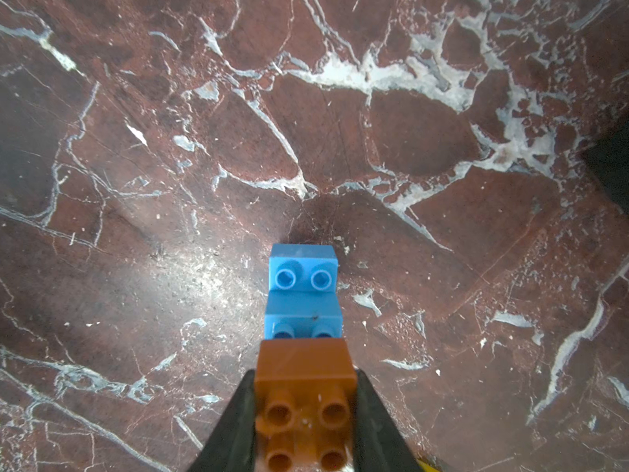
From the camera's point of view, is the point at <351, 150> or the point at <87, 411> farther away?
The farther one is the point at <87, 411>.

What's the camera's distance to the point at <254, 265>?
18.1 cm from the camera.

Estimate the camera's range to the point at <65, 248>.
Close to 16.7 cm.

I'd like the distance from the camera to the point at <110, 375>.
Around 19.4 cm.

